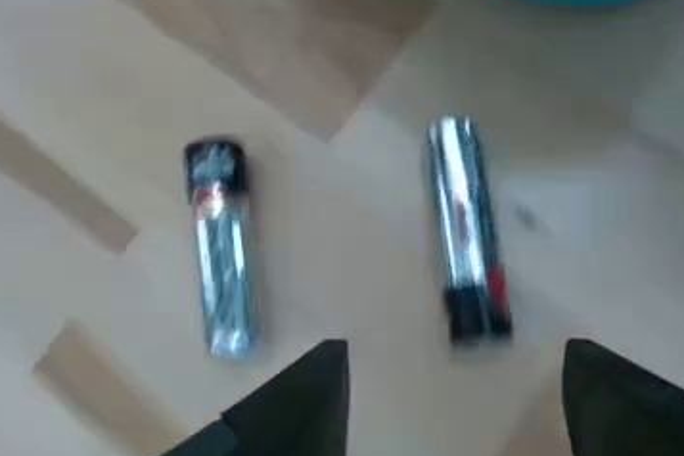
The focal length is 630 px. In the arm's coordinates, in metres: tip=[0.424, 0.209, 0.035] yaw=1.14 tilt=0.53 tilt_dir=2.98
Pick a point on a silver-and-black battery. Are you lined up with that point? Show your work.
Silver-and-black battery: pixel (474, 290)
Where the gripper would land: (461, 367)
Gap right in the picture ≈ 0.003 m
Gap up in the picture ≈ 0.017 m
Picture right, in the arm's axes = (cos(yaw), sin(yaw)) = (cos(1.14), sin(1.14)) = (0.418, 0.909)
Picture up, in the arm's axes = (-sin(yaw), cos(yaw)) = (-0.909, 0.418)
Move = gap right * picture right + gap up * picture up = 0.003 * (0.418, 0.909) + 0.017 * (-0.909, 0.418) = (-0.014, 0.010) m
Target = tip + move = (0.424, 0.209) + (-0.014, 0.010) = (0.410, 0.219) m
Distance to move = sqrt((-0.014)^2 + 0.010^2) = 0.017 m
Lined up (within 0.02 m)? 0.017 < 0.02, so yes
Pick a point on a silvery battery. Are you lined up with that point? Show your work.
Silvery battery: pixel (215, 159)
Where the gripper would land: (461, 367)
Gap right in the picture ≈ -0.056 m
Gap up in the picture ≈ 0.048 m
Picture right, in the arm's axes = (cos(yaw), sin(yaw)) = (cos(1.14), sin(1.14)) = (0.418, 0.909)
Picture up, in the arm's axes = (-sin(yaw), cos(yaw)) = (-0.909, 0.418)
Move = gap right * picture right + gap up * picture up = -0.056 * (0.418, 0.909) + 0.048 * (-0.909, 0.418) = (-0.067, -0.031) m
Target = tip + move = (0.424, 0.209) + (-0.067, -0.031) = (0.357, 0.178) m
Distance to move = sqrt((-0.067)^2 + (-0.031)^2) = 0.074 m
Lined up (within 0.02 m)? 0.074 >= 0.02, so no
